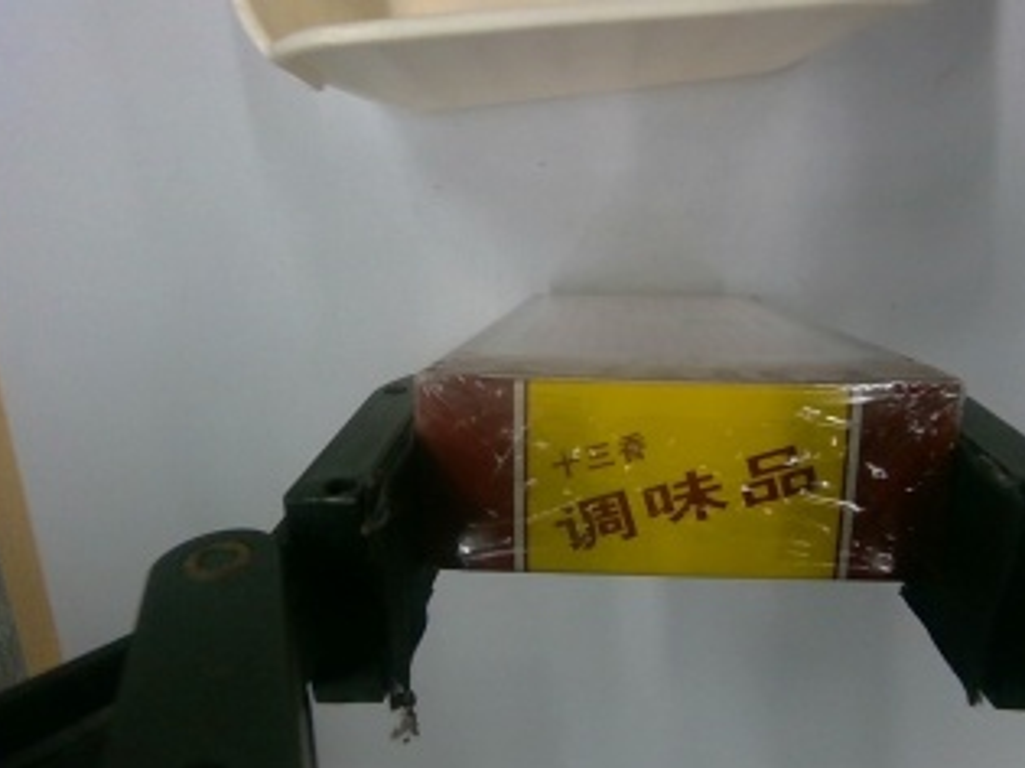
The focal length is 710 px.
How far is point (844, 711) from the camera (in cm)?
23.2
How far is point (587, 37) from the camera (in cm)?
11.9
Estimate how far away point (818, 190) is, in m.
0.199
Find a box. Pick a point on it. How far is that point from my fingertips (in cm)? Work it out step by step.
Where the fingertips would meet: at (647, 431), depth ≈ 11.2 cm
Box: at (662, 434), depth ≈ 7.5 cm
Forward = object depth − fingertip depth = 7.5 − 11.2 = -3.7 cm
Right of the fingertips ≈ -0.1 cm
Down from the fingertips ≈ -0.2 cm
Straight-line distance = √(forward² + right² + down²) = √((-3.7)² + (-0.1)² + (-0.2)²) = 3.7 cm
